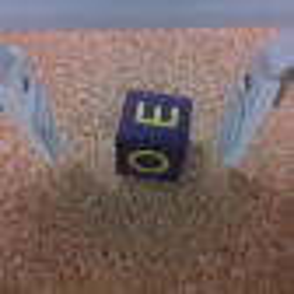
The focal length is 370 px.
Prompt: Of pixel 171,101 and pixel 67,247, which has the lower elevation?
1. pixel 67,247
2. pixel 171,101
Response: 1.

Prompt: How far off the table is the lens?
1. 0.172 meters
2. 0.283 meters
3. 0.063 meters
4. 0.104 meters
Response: 1.

